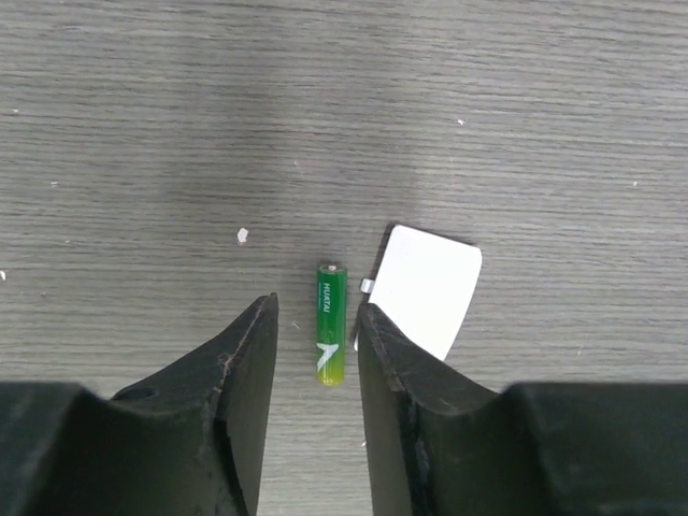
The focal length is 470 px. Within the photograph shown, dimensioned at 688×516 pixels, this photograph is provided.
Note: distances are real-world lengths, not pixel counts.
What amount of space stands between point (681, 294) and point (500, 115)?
105mm

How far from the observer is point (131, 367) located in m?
0.164

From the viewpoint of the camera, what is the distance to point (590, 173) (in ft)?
0.548

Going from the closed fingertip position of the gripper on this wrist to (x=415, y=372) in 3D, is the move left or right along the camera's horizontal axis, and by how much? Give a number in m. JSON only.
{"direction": "right", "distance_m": 0.023}

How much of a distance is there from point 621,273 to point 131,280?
0.180 meters

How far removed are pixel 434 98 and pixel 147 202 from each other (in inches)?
3.93

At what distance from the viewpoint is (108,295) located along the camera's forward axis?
0.156 metres

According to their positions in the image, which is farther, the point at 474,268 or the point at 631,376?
the point at 631,376

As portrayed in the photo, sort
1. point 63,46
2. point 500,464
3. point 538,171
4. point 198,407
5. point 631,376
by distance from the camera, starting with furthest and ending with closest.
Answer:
point 631,376, point 538,171, point 63,46, point 198,407, point 500,464

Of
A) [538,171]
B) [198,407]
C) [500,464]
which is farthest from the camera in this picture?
[538,171]

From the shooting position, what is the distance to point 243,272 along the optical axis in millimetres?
160

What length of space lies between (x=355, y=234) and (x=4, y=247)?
0.116 metres

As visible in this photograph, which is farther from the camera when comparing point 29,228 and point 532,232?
point 532,232

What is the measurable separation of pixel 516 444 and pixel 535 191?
14.8cm

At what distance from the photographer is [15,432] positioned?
31 millimetres

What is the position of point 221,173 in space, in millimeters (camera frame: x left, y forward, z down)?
(40, 150, -28)

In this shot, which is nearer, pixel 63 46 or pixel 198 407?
pixel 198 407

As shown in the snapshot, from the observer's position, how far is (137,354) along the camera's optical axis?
163 millimetres

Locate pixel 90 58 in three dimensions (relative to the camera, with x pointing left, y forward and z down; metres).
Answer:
(0.076, 0.136, -0.060)

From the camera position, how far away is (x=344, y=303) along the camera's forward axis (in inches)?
6.36

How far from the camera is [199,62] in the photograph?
140 millimetres

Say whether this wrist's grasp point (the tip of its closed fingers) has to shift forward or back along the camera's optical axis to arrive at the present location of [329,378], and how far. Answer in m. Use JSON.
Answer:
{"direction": "forward", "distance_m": 0.020}

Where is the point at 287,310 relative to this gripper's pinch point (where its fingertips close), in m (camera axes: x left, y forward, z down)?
(0.011, 0.017, 0.001)

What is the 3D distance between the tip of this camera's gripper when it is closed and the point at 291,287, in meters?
0.019

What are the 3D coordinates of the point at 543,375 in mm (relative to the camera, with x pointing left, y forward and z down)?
(-79, 188, 47)

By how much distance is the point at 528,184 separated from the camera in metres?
0.165

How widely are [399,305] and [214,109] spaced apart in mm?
91
